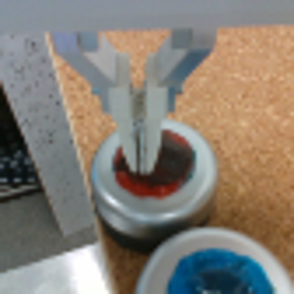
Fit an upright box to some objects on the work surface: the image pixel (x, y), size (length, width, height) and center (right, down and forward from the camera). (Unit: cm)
- silver metal jar: [152, 218], [6.5, 5.8, 3.8], [0.4, 2.4, 20.2] cm

